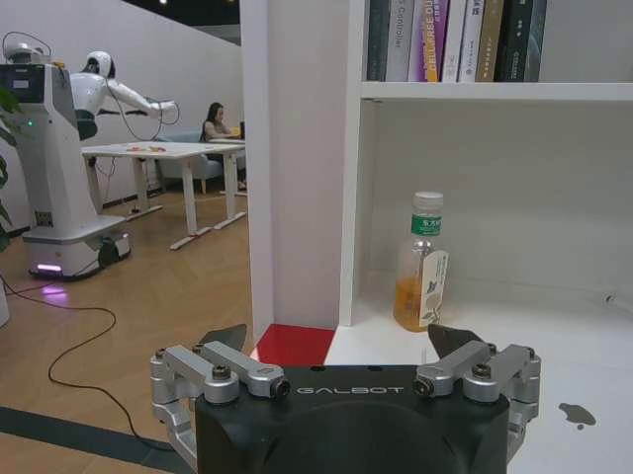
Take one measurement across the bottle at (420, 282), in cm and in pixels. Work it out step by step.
Physical size ≈ 20.3 cm
Endpoints: (414, 331), (432, 193)
Size in the image = sqrt((432 - 414)^2 + (331 - 193)^2) = 139 px
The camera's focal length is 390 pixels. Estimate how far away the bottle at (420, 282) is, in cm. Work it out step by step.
Distance from the camera = focal length * physical size / size in the image = 390 * 20.3 / 139 = 57.0 cm
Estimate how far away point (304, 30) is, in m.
0.699
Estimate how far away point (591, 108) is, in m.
0.626
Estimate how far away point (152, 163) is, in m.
4.881
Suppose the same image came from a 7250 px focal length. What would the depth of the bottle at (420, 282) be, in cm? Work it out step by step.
Distance from the camera = focal length * physical size / size in the image = 7250 * 20.3 / 139 = 1058.8 cm
